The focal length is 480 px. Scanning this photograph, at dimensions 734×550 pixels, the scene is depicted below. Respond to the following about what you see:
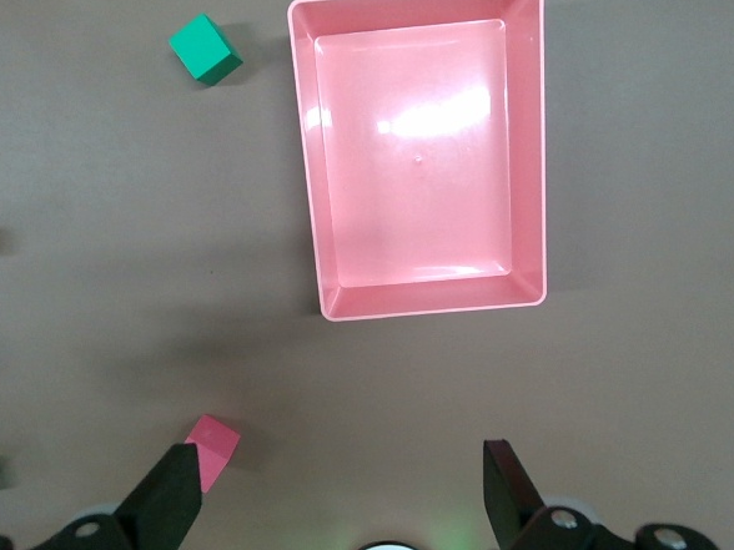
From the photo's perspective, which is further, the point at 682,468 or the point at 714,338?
the point at 682,468

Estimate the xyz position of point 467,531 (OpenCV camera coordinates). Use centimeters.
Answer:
(14.5, 37.1, 69.2)

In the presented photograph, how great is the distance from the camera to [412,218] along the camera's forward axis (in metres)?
0.587

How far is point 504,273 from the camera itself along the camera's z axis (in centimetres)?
59.8

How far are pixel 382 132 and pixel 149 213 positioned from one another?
30.5 centimetres

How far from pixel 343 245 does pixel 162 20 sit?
329 mm

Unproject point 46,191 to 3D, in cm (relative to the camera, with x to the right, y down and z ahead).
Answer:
(-39.7, -10.4, 59.9)

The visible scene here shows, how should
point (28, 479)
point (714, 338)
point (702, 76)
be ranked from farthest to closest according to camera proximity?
point (28, 479)
point (714, 338)
point (702, 76)

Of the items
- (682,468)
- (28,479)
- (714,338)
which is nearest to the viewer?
(714,338)

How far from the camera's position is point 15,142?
0.586 meters

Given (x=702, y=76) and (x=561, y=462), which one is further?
(x=561, y=462)

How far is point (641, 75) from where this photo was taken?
53.8 cm

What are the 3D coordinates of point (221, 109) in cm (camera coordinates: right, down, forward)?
(-17.1, -19.5, 56.7)

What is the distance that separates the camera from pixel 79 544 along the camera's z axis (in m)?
0.100

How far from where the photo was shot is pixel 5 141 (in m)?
0.586

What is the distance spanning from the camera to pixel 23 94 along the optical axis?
22.50 inches

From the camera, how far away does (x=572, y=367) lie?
625 mm

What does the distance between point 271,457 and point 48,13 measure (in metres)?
0.612

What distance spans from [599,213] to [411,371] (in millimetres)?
305

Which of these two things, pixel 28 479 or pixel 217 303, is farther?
pixel 28 479

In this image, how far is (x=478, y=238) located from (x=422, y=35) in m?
0.242

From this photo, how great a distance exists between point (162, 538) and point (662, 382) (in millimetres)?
671

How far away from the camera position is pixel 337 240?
1.961ft
